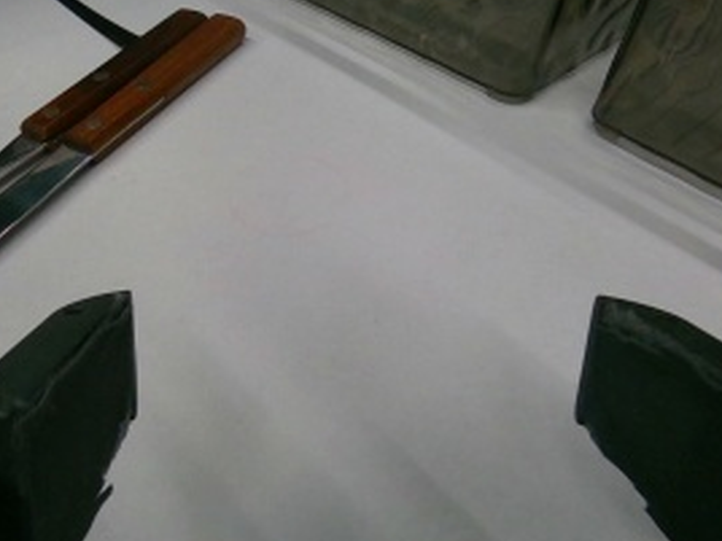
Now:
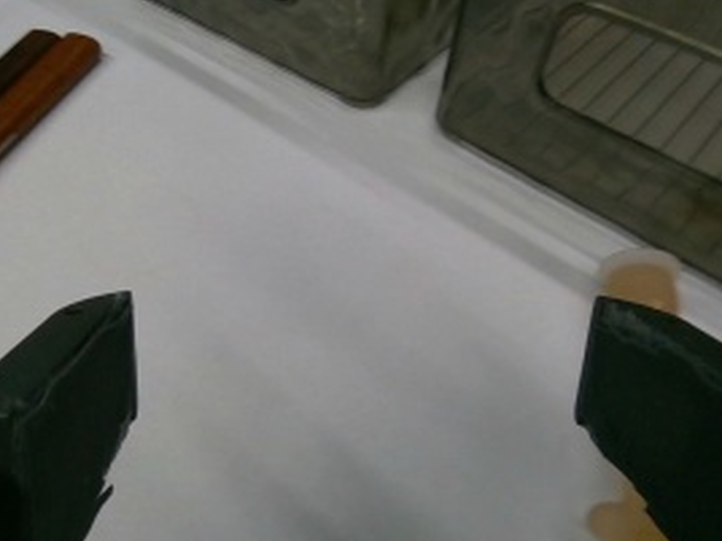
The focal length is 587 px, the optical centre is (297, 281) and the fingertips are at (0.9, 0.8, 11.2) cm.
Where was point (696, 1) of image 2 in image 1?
out of view
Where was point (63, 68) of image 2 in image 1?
[210, 45]
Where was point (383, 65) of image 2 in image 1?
[541, 59]
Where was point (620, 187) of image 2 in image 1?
out of view
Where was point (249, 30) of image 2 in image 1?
[395, 23]
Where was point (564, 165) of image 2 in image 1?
out of view
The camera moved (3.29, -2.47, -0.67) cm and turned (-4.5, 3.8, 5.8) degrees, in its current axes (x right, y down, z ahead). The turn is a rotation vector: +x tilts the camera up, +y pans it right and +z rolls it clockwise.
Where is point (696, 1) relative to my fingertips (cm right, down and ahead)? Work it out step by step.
Same point in image 1: out of view, so can't triangulate
Depth ≈ 13.4 cm
Right of the camera = (x - centre x) × depth / focal length = (696 - 297) × 13.4 / 587 = 9.1 cm
Down from the camera = (y - centre y) × depth / focal length = (1 - 281) × 13.4 / 587 = -6.4 cm
Offset = (right, down, depth) - fingertips = (9.1, -6.4, 13.4) - (0.9, 0.8, 11.2) = (8.2, -7.2, 2.2) cm
Would closing now pinch that exact spot? no
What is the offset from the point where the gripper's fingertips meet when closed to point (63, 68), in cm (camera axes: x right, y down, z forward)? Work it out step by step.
Same point in image 1: (210, 45)
Lens distortion: small
Corrected for the turn = (210, 45) rotated by (4.5, -3.8, -5.8) degrees = (139, -1)
Shift in x = 139 - 63 = 76 px
Pixels from centre = 139 - 297 = -158 px
Depth = (focal length × move right - pixels from centre × move ahead) / shift = (587 × 3.29 - (-158) × (-0.67)) / 76 = (1931.23 - 105.86) / 76 = 1825.37 / 76 = 24.0 cm
Right of the camera = (x - centre x) × depth / focal length = (63 - 297) × 24.0 / 587 = -9.6 cm
Down from the camera = (y - centre y) × depth / focal length = (68 - 281) × 24.0 / 587 = -8.7 cm
Offset = (right, down, depth) - fingertips = (-9.6, -8.7, 24.0) - (0.9, 0.8, 11.2) = (-10.5, -9.5, 12.8) cm
Would closing now pinch that exact spot? no
